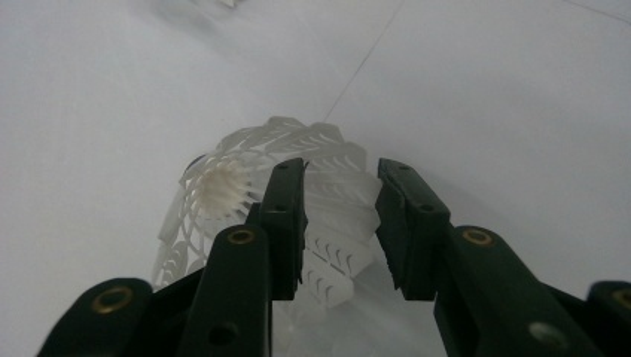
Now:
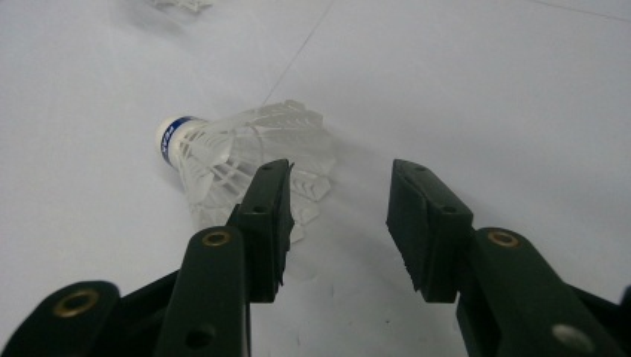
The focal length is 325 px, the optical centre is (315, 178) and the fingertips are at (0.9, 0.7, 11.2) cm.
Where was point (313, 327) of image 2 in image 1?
out of view
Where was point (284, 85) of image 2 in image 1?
[339, 114]
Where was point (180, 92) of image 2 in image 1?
[214, 110]
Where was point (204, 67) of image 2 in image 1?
[242, 80]
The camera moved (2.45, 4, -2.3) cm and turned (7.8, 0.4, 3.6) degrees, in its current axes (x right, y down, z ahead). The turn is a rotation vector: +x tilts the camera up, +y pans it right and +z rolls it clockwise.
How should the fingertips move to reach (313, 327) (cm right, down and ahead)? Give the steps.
In image 1: out of view, so can't triangulate
Estimated depth ≈ 12.6 cm
Right of the camera = (x - centre x) · depth / focal length = (313 - 315) · 12.6 / 325 = -0.1 cm
Down from the camera = (y - centre y) · depth / focal length = (327 - 178) · 12.6 / 325 = 5.8 cm
Offset = (right, down, depth) - fingertips = (-0.1, 5.8, 12.6) - (0.9, 0.7, 11.2) = (-1.0, 5.1, 1.4) cm
Would closing now pinch that exact spot? no
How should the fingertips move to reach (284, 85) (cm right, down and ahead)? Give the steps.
In image 1: (339, 114)
Lens distortion: small
With the camera's turn undone = (339, 114) rotated by (-7.8, -0.4, -3.6) degrees = (334, 158)
Shift in y = 158 - 85 = 73 px
Pixels from centre = 158 - 178 = -20 px
Depth = (focal length · move down - pixels from centre · move ahead) / shift = (325 · 4 - (-20) · (-2.3)) / 73 = (1300 - 46) / 73 = 1254 / 73 = 17.2 cm
Right of the camera = (x - centre x) · depth / focal length = (284 - 315) · 17.2 / 325 = -1.6 cm
Down from the camera = (y - centre y) · depth / focal length = (85 - 178) · 17.2 / 325 = -4.9 cm
Offset = (right, down, depth) - fingertips = (-1.6, -4.9, 17.2) - (0.9, 0.7, 11.2) = (-2.5, -5.6, 6.0) cm
Would closing now pinch that exact spot? no
